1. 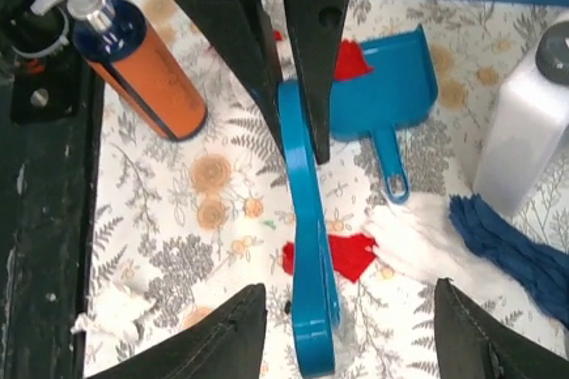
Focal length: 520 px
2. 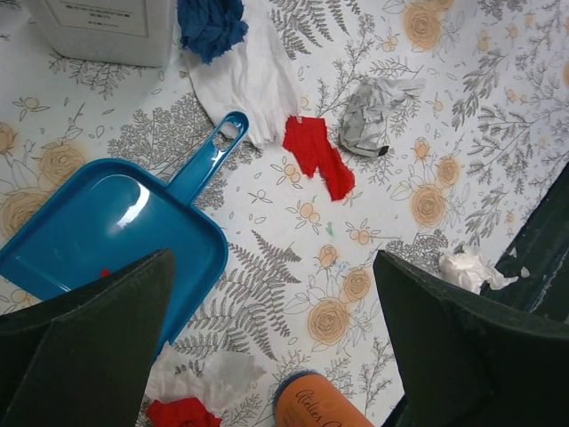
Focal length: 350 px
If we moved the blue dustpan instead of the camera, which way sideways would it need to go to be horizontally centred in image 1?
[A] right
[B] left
B
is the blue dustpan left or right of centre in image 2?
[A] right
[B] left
B
